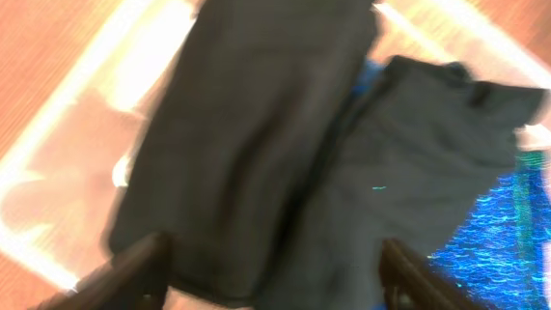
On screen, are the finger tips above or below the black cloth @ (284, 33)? below
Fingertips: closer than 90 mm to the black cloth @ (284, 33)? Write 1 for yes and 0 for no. 0
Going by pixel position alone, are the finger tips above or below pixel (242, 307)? above
